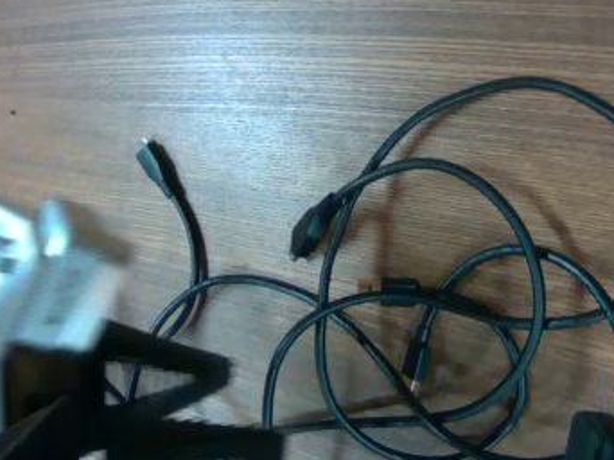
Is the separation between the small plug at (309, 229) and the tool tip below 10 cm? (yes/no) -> no
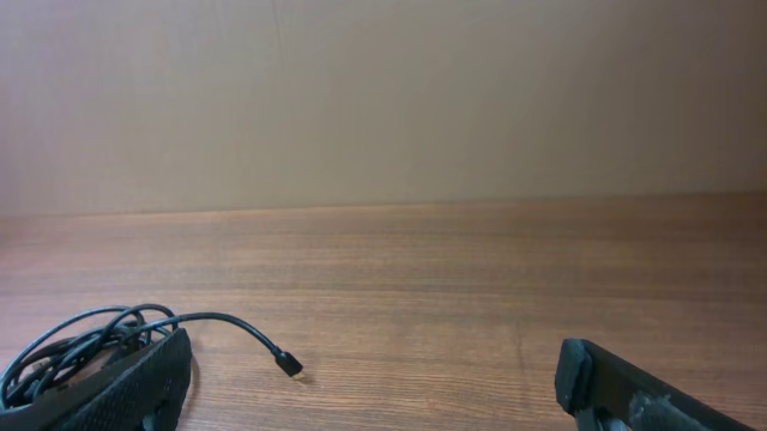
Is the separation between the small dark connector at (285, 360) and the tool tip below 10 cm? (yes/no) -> no
